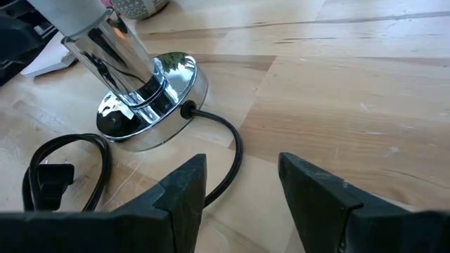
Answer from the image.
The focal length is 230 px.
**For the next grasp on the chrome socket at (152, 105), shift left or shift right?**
left

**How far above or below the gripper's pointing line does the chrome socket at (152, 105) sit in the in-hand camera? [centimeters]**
up: 1.0

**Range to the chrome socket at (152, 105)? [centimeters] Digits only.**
17.1

